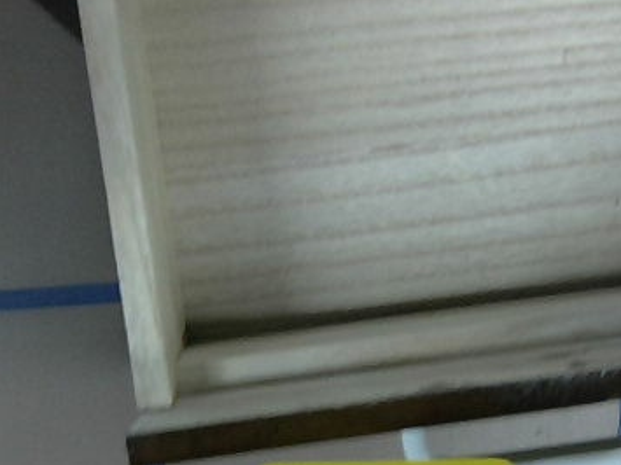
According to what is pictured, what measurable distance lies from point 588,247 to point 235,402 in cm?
14.0

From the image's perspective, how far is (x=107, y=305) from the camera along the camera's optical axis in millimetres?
394

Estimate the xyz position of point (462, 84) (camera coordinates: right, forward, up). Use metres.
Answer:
(0.052, 0.284, 0.050)

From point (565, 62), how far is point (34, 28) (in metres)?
0.241

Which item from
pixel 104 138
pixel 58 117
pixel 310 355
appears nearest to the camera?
pixel 104 138

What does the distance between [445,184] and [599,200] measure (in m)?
0.056

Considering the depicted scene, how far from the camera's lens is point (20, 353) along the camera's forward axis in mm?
392

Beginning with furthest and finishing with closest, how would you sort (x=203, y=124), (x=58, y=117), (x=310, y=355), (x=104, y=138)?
(x=58, y=117) > (x=203, y=124) > (x=310, y=355) > (x=104, y=138)

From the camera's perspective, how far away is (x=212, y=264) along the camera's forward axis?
0.278 meters

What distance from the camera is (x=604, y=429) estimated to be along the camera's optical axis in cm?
41.0

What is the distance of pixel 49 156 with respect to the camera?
0.388 meters

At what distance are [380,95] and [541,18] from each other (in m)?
0.061

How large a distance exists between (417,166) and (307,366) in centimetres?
8.1

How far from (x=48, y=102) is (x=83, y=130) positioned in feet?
0.066

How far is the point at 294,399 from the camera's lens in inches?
9.41

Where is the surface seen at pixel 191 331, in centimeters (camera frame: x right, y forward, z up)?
(-4.1, 27.7, -3.4)

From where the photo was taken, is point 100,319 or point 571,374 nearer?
point 571,374

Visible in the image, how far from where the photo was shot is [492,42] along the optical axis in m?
0.284

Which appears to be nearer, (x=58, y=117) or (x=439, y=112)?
(x=439, y=112)

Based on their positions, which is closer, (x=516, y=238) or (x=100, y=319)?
(x=516, y=238)

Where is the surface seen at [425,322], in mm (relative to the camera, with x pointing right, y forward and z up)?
(38, 265, -30)

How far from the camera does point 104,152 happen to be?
0.224 metres

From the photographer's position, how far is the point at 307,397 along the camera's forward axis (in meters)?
0.238
